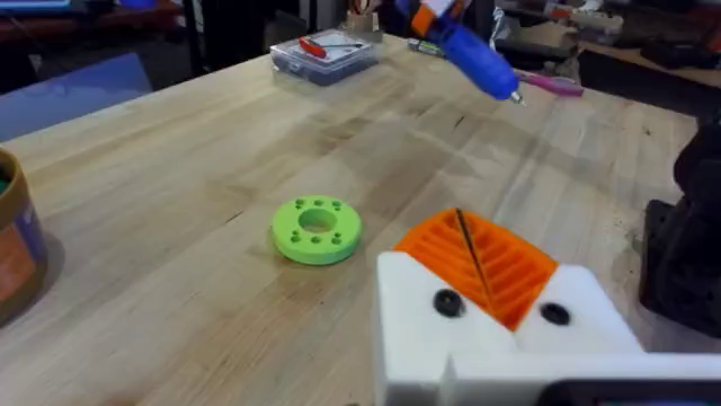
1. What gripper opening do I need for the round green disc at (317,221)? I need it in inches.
I'd put it at 3.4 in.
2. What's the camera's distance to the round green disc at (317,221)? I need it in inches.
16.9 in, roughly.
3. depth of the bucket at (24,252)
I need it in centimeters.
It's roughly 30.3 cm from the lens.
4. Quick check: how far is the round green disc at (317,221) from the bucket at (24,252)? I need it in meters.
Best guess: 0.240 m.
